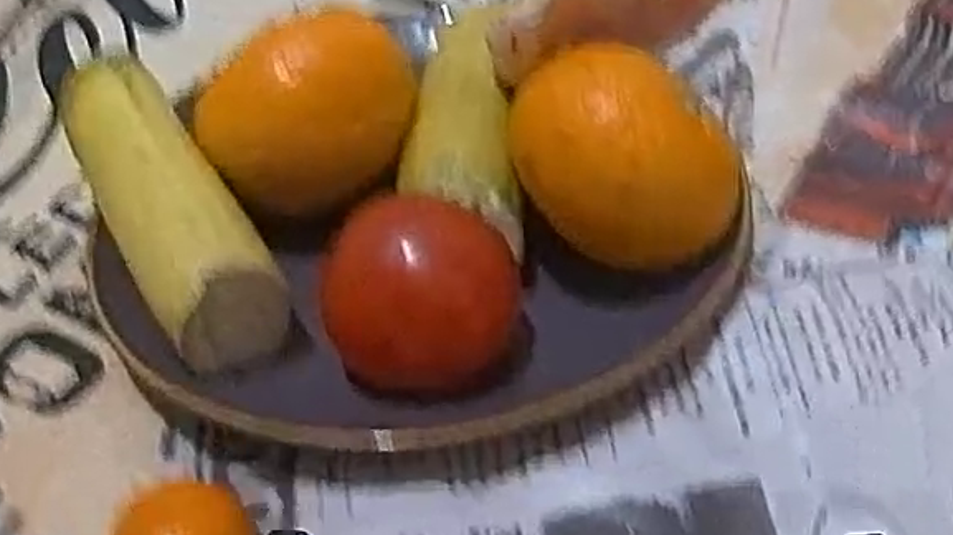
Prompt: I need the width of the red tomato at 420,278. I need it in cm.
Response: around 4.8 centimetres

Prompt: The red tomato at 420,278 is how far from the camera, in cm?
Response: around 23.3 centimetres

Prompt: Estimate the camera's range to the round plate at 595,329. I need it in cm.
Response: around 26.7 centimetres

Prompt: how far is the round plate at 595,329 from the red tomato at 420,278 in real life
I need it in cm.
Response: around 5.4 centimetres

